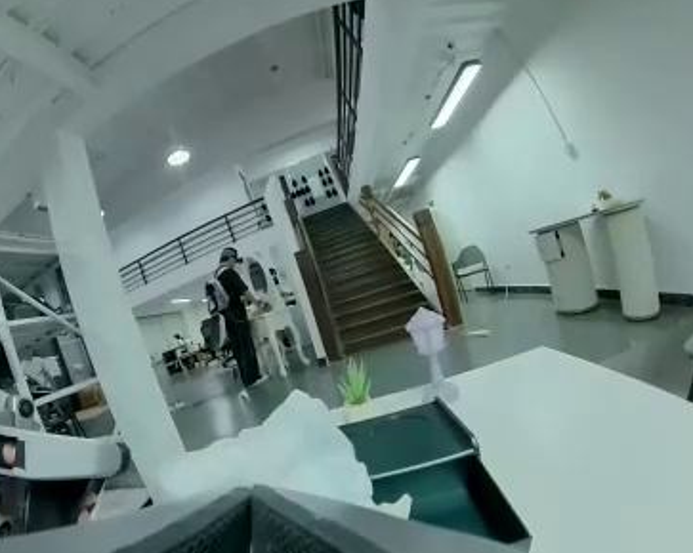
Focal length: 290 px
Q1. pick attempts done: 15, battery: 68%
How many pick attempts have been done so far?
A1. 15 attempts

Q2. Find the real distance, not the image one, between pixel <266, 344> and the box at pixel <428, 450>. In cm, please. Round it.
A2. 322 centimeters

Q3. Distance from camera to pixel <266, 344>: does it exceed 500 centimeters?
A3. no

Q4. Let me know the depth of the box at pixel <428, 450>. In cm, please. Round it.
A4. 30 centimeters

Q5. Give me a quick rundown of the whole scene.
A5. It's a tilted wide-angle view of a large white-walled indoor space, with a white table in the foreground holding a dark green tray-like object, a small plant and some crumpled white material. Behind it, a dark staircase with wooden posts leads to an upper level with black railings. A person in dark clothes with a backpack stands to the left of the stairs.

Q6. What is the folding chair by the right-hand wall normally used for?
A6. Sitting on

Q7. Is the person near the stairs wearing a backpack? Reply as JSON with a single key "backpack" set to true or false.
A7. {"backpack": true}

